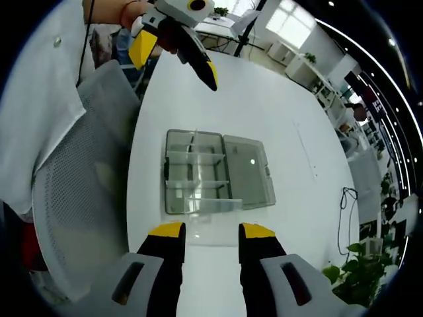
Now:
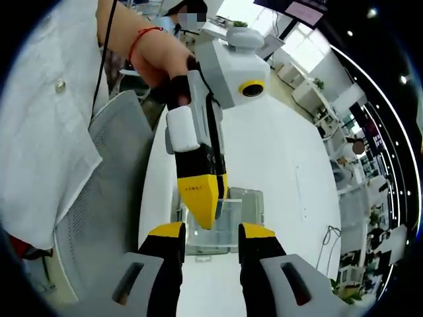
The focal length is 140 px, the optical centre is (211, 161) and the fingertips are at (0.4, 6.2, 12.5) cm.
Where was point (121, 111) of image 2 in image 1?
[105, 77]
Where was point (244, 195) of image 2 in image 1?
[242, 144]
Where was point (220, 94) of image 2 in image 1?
[177, 16]
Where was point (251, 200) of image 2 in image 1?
[251, 151]
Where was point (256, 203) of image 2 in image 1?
[257, 154]
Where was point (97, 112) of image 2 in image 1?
[84, 78]
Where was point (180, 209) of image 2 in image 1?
[169, 155]
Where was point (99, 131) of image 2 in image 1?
[85, 94]
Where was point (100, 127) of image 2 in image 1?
[87, 89]
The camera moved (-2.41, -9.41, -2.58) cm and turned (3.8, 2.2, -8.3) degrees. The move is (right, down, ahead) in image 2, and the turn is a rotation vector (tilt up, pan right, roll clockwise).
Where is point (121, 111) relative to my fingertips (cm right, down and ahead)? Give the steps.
Match in image 1: (105, 77)
Lens distortion: too large to triangulate
Depth by eye ≈ 21.5 cm
Right of the camera ≈ -17.3 cm
Down from the camera ≈ -9.5 cm
From the fingertips = (right, down, depth) - fingertips = (-17.3, -9.5, 21.5) - (0.4, 6.2, 12.5) = (-17.7, -15.7, 9.0) cm
Is that point where the fingertips would close? no
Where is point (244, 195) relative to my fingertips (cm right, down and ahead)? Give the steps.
Match in image 1: (242, 144)
Lens distortion: small
With the camera's turn undone = (242, 144) rotated by (-3.8, -2.2, 8.3) degrees = (238, 158)
Shift in y = 158 - 195 = -37 px
Pixels from centre = 158 - 161 = -3 px
Depth = (focal length × move down - pixels from centre × move ahead) / shift = (140 × (-9.41) - (-3) × (-2.58)) / (-37) = (-1317.4 - 7.74) / (-37) = -1325.14 / (-37) = 35.8 cm
Right of the camera ≈ 8.8 cm
Down from the camera ≈ 9.0 cm
From the fingertips = (right, down, depth) - fingertips = (8.8, 9.0, 35.8) - (0.4, 6.2, 12.5) = (8.4, 2.8, 23.3) cm
Is that point where the fingertips would close? no
